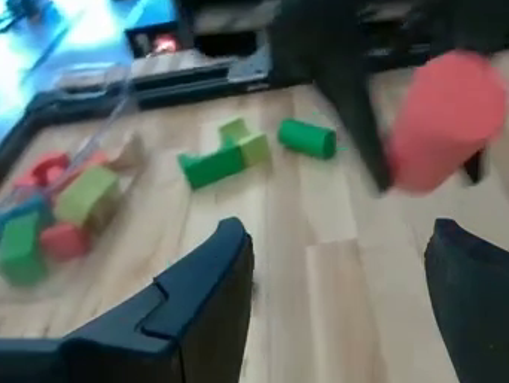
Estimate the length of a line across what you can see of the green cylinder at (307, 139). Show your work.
True span ≈ 6.4 cm
Edges: (278, 131), (336, 147)
Span in the image = √((336 - 278)² + (147 - 131)²) = 60 px
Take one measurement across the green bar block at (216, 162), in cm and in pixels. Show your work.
True span ≈ 6.2 cm
Edges: (184, 173), (242, 154)
Span in the image = √((242 - 184)² + (173 - 154)²) = 61 px
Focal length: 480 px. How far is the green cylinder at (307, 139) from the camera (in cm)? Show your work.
Distance = focal length · true span / span in the image = 480 · 6.4 / 60 = 51.2 cm
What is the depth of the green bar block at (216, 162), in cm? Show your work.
Distance = focal length · true span / span in the image = 480 · 6.2 / 61 = 48.8 cm
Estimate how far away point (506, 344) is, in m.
0.07
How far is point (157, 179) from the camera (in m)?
0.52
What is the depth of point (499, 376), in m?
0.07
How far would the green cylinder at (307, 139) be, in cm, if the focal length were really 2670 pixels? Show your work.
Distance = focal length · true span / span in the image = 2670 · 6.4 / 60 = 284.8 cm
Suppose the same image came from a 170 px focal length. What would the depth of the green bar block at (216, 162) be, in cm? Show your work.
Distance = focal length · true span / span in the image = 170 · 6.2 / 61 = 17.3 cm
